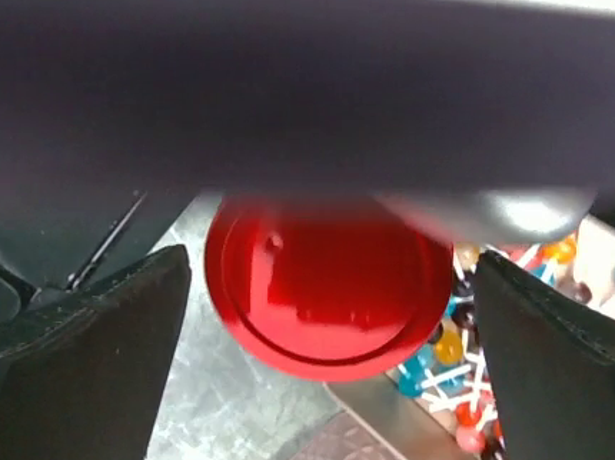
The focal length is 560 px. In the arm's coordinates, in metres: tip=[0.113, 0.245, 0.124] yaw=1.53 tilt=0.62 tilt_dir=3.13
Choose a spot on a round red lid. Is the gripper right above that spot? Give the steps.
Round red lid: pixel (331, 295)
Going straight down, the gripper lands at: (327, 263)
Error right in the picture ≈ 0.001 m
Error up in the picture ≈ -0.007 m
Picture right, in the arm's axes = (cos(yaw), sin(yaw)) = (cos(1.53), sin(1.53)) = (0.041, 0.999)
Picture up, in the arm's axes = (-sin(yaw), cos(yaw)) = (-0.999, 0.041)
Move = error right × picture right + error up × picture up = 0.001 × (0.041, 0.999) + (-0.007) × (-0.999, 0.041) = (0.007, 0.001) m
Target = tip + move = (0.113, 0.245) + (0.007, 0.001) = (0.120, 0.246) m
Length of the move = √(0.007² + 0.001²) = 0.007 m
Lined up (within 0.02 m)? 0.007 < 0.02, so yes
